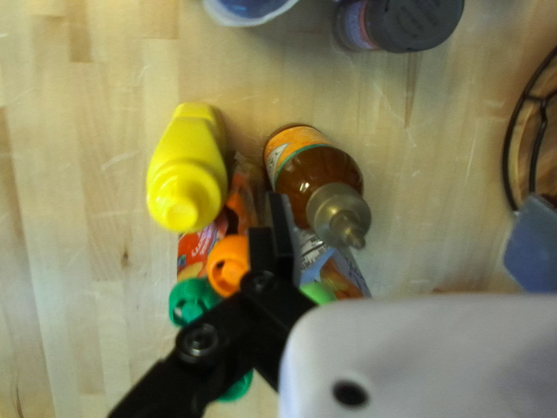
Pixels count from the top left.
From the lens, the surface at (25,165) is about 33 cm away.
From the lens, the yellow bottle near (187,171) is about 21 cm away.
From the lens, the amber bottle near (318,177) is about 24 cm away.
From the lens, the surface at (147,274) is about 38 cm away.
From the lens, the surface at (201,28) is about 31 cm away.
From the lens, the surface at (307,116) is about 35 cm away.
